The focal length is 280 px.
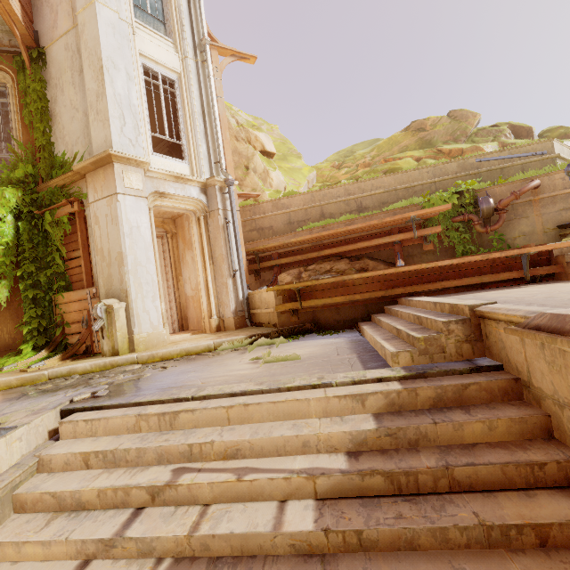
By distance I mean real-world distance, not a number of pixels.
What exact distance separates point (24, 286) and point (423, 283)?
31.5ft

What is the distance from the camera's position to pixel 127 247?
6469 millimetres

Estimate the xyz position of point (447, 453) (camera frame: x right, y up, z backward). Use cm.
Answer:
(128, -133, -225)

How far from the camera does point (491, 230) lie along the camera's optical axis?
7.62 meters

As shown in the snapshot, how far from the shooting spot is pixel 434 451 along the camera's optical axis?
7.57 feet

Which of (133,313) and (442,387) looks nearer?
(442,387)

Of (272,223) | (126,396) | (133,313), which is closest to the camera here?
(126,396)

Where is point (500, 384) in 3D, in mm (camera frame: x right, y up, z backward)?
(1967, -904, -2596)

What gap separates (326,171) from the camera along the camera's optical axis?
22.4 metres

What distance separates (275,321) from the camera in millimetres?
7270

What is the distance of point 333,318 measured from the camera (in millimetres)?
6742

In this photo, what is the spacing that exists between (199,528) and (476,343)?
312 centimetres

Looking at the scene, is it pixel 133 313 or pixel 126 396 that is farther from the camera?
pixel 133 313

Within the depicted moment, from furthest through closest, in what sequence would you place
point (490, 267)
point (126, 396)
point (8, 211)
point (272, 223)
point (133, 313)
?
point (272, 223), point (8, 211), point (133, 313), point (490, 267), point (126, 396)

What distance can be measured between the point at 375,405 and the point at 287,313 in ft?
14.6

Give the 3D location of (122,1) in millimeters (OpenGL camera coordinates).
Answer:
(-4226, 7375, -7410)

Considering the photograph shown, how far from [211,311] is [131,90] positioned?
20.1 ft

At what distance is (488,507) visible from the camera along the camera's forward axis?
191 cm

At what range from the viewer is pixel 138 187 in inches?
267

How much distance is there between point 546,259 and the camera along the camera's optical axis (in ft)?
18.0

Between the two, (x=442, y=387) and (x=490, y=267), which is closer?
(x=442, y=387)

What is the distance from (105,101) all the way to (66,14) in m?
3.25

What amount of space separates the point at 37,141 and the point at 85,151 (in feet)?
5.51
